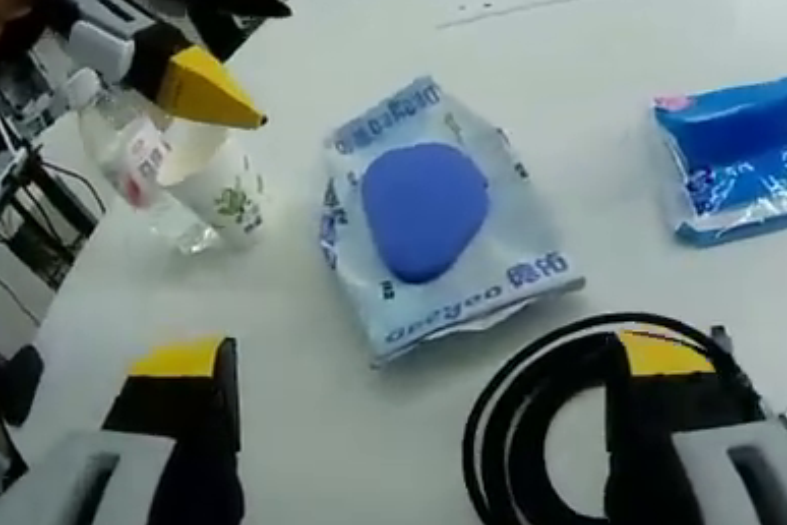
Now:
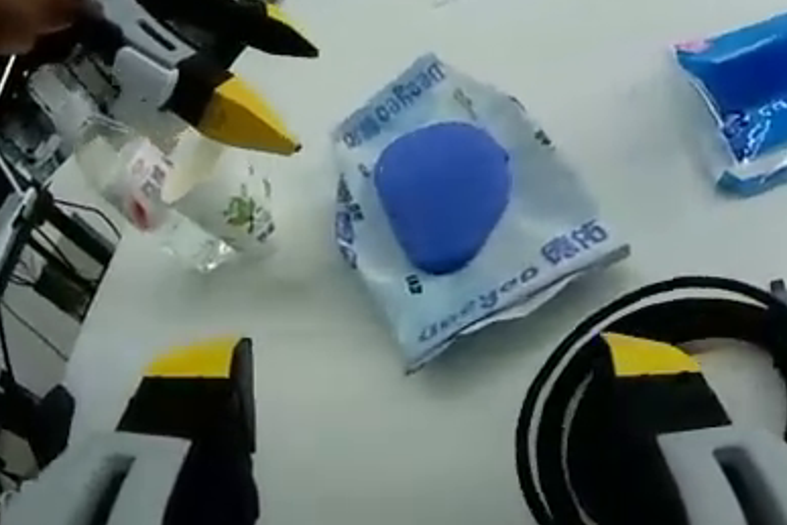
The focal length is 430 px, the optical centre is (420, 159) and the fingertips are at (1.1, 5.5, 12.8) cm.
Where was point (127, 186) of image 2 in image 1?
[125, 164]
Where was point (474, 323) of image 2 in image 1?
[438, 331]
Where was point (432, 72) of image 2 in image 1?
[427, 94]
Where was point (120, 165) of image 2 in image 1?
[121, 143]
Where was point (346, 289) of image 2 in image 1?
[324, 287]
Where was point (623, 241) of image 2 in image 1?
[580, 273]
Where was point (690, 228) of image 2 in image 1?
[646, 270]
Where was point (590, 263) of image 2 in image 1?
[548, 289]
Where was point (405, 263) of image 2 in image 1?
[381, 269]
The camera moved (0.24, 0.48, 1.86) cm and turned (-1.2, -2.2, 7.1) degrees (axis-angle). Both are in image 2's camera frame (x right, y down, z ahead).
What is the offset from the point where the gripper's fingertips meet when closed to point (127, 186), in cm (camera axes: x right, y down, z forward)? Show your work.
Match in image 1: (125, 164)
Lens distortion: noticeable, but triangulation still works here
With the camera's turn undone = (125, 164) rotated by (1.2, 2.2, -7.1) degrees = (151, 189)
Disparity in x = 151 − 127 = 24 px
Pixels from centre = 151 − 420 = -269 px
Depth = (focal length × move right − pixels from centre × move ahead) / disparity = (430 × 0.24 − (-269) × 1.86) / 24 = (103.2 − (-500.34)) / 24 = 603.54 / 24 = 25.1 cm
Right of the camera ≈ -20.6 cm
Down from the camera ≈ 1.9 cm
Offset = (right, down, depth) − fingertips = (-20.6, 1.9, 25.1) − (1.1, 5.5, 12.8) = (-21.7, -3.6, 12.3) cm
Between the fingers? no
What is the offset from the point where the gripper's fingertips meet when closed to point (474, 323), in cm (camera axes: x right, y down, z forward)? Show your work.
Match in image 1: (438, 331)
Lens distortion: small
With the camera's turn undone = (438, 331) rotated by (1.2, 2.2, -7.1) degrees = (475, 317)
Disparity in y = 317 − 323 = -6 px, too small to triangulate
Estimated depth ≈ 15.5 cm
Right of the camera ≈ 2.1 cm
Down from the camera ≈ 6.3 cm
Offset = (right, down, depth) − fingertips = (2.1, 6.3, 15.5) − (1.1, 5.5, 12.8) = (1.0, 0.8, 2.7) cm
Between the fingers? no
